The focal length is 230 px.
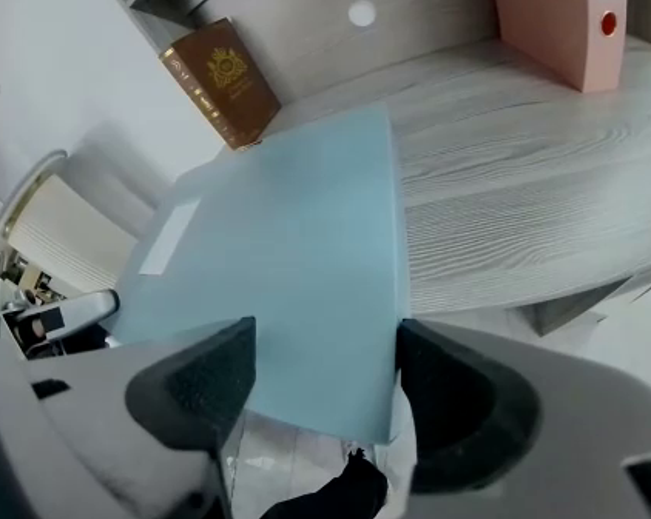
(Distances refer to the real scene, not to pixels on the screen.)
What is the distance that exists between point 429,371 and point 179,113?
739 mm

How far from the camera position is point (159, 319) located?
0.14 meters

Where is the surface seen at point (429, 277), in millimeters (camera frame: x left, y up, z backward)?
(-71, -14, -154)

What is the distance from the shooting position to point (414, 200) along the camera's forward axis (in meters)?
0.19

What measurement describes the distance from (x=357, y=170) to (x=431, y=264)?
0.277 ft

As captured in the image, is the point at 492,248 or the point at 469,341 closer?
the point at 469,341

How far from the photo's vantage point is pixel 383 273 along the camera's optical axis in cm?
10.5

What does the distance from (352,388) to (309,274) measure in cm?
5.5

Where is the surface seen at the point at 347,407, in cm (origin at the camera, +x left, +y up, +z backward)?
(-0.8, -5.8, -8.6)

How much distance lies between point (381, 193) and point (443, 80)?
288mm

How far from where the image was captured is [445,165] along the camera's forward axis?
0.611ft

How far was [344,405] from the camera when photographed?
87 millimetres

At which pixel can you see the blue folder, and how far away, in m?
(279, 256), 0.127 m

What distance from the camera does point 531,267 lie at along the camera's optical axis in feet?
0.41

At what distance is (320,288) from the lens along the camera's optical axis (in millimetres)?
113

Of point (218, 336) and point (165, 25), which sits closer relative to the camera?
point (218, 336)

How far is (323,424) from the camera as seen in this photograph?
8.6cm

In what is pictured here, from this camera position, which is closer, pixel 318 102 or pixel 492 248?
pixel 492 248

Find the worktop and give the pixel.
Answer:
(573, 180)
